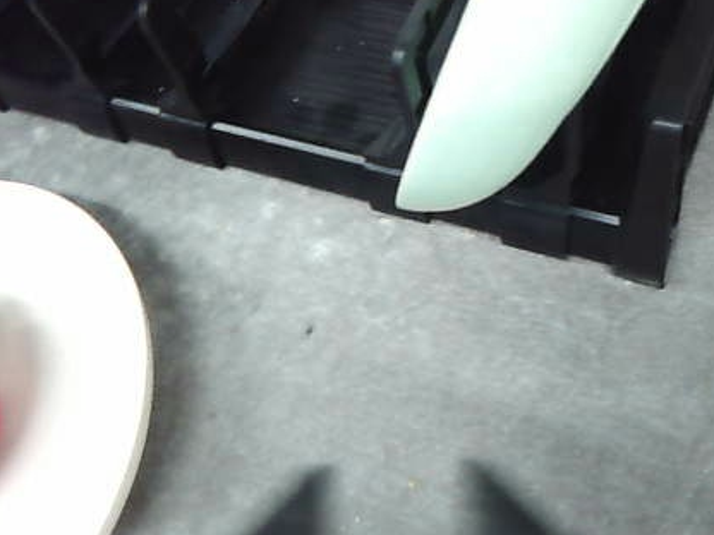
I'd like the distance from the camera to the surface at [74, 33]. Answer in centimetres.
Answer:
30.1 centimetres
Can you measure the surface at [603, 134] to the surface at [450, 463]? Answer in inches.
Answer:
4.5 inches
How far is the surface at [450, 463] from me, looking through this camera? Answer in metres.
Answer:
0.235 metres
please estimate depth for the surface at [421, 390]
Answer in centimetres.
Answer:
25.0 centimetres
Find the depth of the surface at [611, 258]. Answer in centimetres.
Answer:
24.9 centimetres
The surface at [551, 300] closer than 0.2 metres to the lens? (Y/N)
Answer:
N
